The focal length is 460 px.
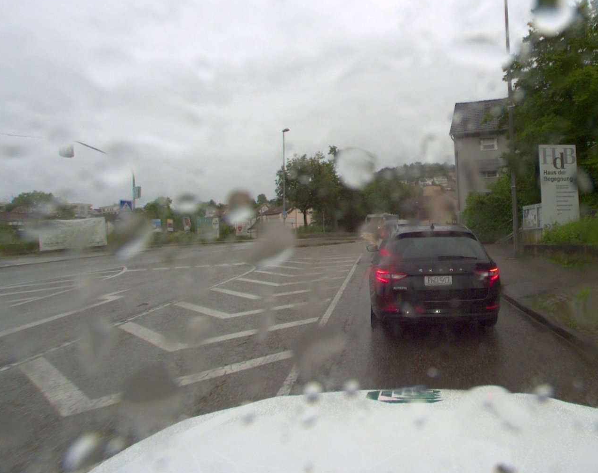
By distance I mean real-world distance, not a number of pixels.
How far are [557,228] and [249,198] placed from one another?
1769 cm

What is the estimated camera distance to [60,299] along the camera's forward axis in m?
11.0

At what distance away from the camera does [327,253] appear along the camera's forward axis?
70.0ft

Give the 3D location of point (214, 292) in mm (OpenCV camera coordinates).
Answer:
(-1697, 1186, 10664)

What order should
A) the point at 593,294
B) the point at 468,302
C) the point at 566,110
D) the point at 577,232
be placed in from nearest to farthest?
1. the point at 468,302
2. the point at 593,294
3. the point at 577,232
4. the point at 566,110

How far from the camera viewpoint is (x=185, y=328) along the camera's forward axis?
7.30 metres

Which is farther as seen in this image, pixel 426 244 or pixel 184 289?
pixel 184 289

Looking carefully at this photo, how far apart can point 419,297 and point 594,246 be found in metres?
7.83

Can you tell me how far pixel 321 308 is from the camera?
809 centimetres

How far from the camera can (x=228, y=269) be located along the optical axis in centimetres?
1547

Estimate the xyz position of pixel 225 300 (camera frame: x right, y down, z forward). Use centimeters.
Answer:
(-134, 124, 976)

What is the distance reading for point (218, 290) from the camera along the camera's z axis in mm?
10967

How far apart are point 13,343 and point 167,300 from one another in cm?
313

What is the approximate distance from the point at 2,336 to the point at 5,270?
474 inches

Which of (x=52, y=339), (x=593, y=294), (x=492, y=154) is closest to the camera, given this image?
(x=593, y=294)

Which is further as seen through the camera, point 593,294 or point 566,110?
point 566,110

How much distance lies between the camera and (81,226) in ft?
103

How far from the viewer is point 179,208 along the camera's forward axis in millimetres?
38821

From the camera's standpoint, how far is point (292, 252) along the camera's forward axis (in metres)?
22.8

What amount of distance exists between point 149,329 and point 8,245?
89.2ft

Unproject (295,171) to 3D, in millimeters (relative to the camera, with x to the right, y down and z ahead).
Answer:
(136, -6321, 45794)

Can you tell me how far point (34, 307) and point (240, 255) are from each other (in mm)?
11544

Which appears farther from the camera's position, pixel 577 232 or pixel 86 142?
pixel 86 142
